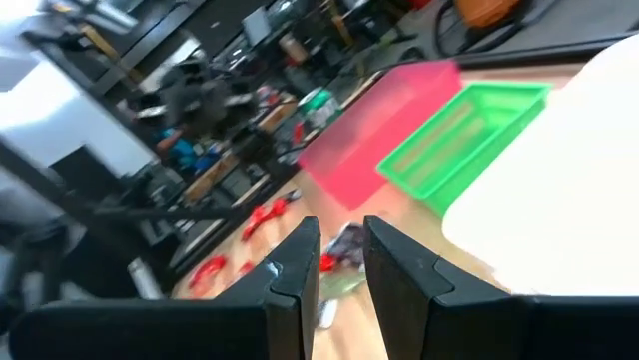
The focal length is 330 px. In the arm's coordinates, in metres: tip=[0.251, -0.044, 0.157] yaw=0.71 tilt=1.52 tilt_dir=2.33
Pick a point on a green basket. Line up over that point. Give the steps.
Green basket: pixel (437, 161)
Spot straight below the gripper: below the picture
Offset right in the picture ≈ 0.050 m
Offset up in the picture ≈ 0.270 m
Picture right, in the arm's axes = (cos(yaw), sin(yaw)) = (cos(0.71), sin(0.71)) = (0.758, 0.652)
Picture up, in the arm's axes = (-sin(yaw), cos(yaw)) = (-0.652, 0.758)
Move = offset right × picture right + offset up × picture up = 0.050 × (0.758, 0.652) + 0.270 × (-0.652, 0.758) = (-0.138, 0.237) m
New position = tip + move = (0.251, -0.044) + (-0.138, 0.237) = (0.113, 0.193) m
Length of the move = √((-0.138)² + 0.237²) = 0.274 m
Lined up to begin with (within 0.02 m)? 0.274 ≥ 0.02, so no
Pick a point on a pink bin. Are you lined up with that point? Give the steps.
Pink bin: pixel (411, 101)
Spot straight below the gripper: below the picture
Offset right in the picture ≈ 0.072 m
Offset up in the picture ≈ 0.349 m
Picture right, in the arm's axes = (cos(yaw), sin(yaw)) = (cos(0.71), sin(0.71)) = (0.758, 0.652)
Picture up, in the arm's axes = (-sin(yaw), cos(yaw)) = (-0.652, 0.758)
Move = offset right × picture right + offset up × picture up = 0.072 × (0.758, 0.652) + 0.349 × (-0.652, 0.758) = (-0.173, 0.311) m
New position = tip + move = (0.251, -0.044) + (-0.173, 0.311) = (0.078, 0.267) m
Length of the move = √((-0.173)² + 0.311²) = 0.356 m
Lined up (within 0.02 m)? 0.356 ≥ 0.02, so no
